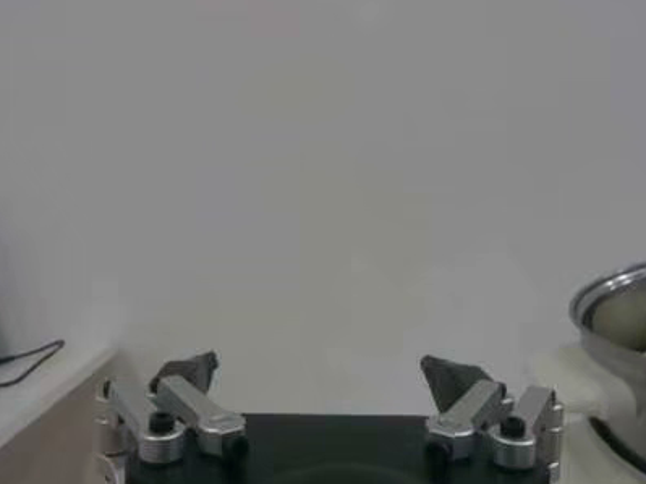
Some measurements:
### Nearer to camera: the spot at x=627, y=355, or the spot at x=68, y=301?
The spot at x=627, y=355 sits closer.

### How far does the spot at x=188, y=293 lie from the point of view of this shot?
I'd say 68.7 centimeters.

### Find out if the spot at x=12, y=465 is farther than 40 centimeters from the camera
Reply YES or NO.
YES

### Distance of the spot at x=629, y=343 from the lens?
It's 44.2 centimeters away.

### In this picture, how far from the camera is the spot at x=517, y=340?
It's about 66.8 centimeters away.

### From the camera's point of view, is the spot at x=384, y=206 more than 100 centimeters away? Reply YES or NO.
NO

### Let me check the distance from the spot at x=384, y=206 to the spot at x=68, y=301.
Around 43.5 centimeters, point to point.

